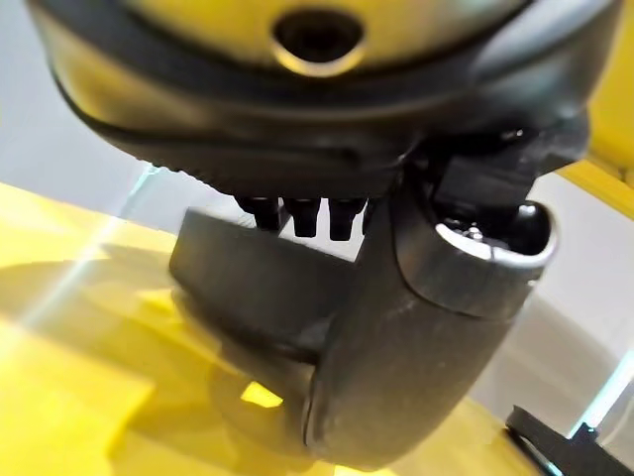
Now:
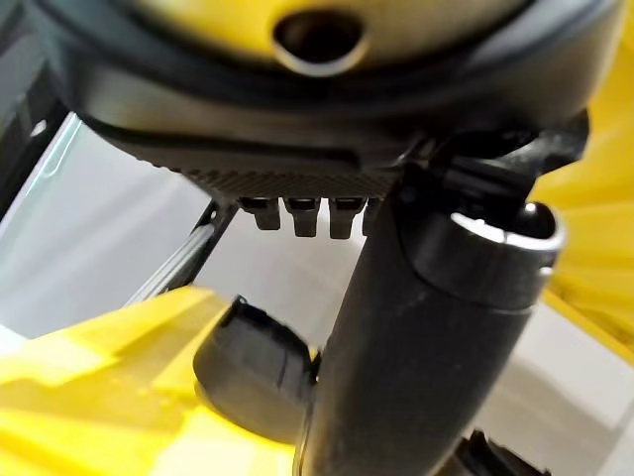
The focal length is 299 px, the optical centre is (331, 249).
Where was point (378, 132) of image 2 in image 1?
on the gripper
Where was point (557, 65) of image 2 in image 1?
on the gripper
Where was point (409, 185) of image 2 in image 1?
on the gripper
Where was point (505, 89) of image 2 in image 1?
on the gripper
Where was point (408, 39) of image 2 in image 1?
on the gripper
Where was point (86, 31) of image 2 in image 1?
on the gripper
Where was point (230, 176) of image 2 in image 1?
on the gripper
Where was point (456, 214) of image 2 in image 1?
moved
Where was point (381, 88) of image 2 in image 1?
on the gripper
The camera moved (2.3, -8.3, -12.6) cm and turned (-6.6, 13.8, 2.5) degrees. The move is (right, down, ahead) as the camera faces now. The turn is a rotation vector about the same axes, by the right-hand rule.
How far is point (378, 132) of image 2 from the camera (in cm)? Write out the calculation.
In image 1: it moves with the camera, so can't triangulate
Depth ≈ 5.0 cm
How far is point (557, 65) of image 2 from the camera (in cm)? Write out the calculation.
In image 1: it moves with the camera, so can't triangulate
Depth ≈ 4.3 cm
